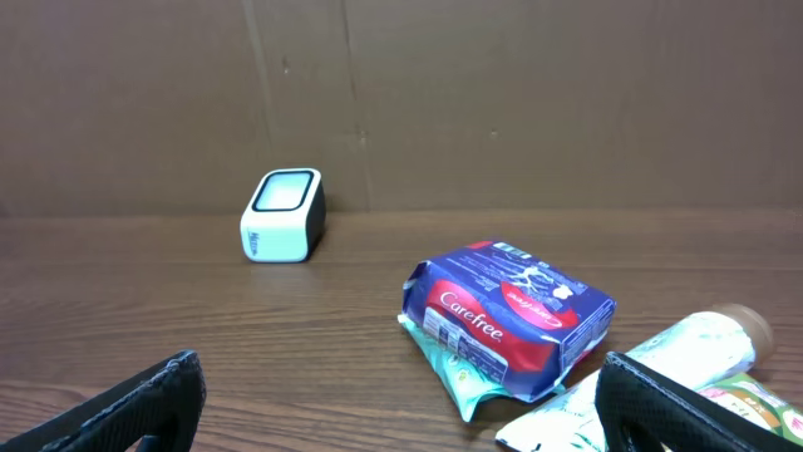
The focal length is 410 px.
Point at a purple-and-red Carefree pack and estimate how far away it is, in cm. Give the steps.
Position in the image: (517, 315)
Edge pixels: (438, 256), (579, 359)
Apparent span = √((579 − 438)² + (359 − 256)²) = 175 px
Actual span ≈ 12.2 cm
Distance from the camera = focal length × actual span / apparent span = 410 × 12.2 / 175 = 28.6 cm
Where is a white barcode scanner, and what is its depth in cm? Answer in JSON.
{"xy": [282, 220], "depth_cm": 51.1}
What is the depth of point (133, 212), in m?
0.762
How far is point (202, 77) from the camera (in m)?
0.627
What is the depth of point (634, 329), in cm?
36.0
